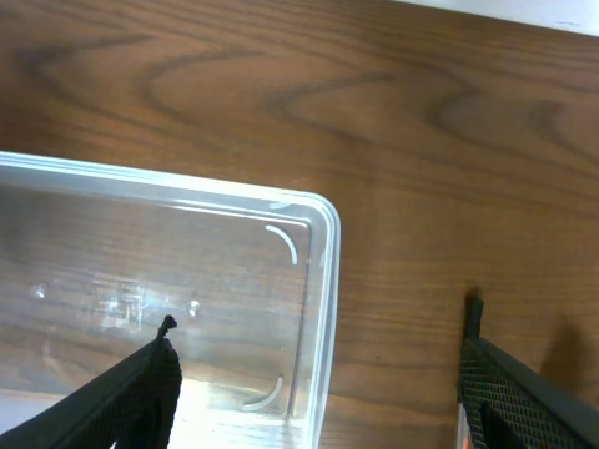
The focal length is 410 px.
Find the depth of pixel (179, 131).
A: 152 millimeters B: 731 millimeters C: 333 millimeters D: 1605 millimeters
C
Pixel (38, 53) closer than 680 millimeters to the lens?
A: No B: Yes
B
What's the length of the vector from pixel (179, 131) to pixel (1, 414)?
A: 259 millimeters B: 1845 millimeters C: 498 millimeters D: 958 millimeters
A
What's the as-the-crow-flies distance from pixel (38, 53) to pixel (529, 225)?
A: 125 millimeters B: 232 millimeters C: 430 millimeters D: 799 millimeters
C
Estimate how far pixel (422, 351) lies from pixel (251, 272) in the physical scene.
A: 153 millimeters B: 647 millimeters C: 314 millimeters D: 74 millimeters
A
